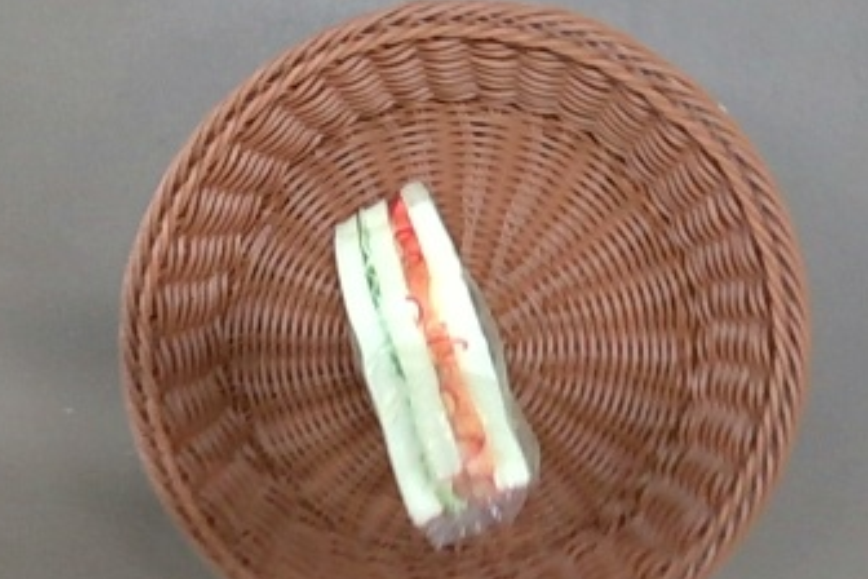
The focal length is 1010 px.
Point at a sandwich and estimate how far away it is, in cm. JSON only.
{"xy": [430, 363], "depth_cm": 39.1}
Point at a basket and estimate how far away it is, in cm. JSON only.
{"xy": [662, 195], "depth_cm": 44.7}
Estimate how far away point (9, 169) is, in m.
0.48
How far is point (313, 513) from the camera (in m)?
0.49
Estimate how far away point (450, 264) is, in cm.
40.8
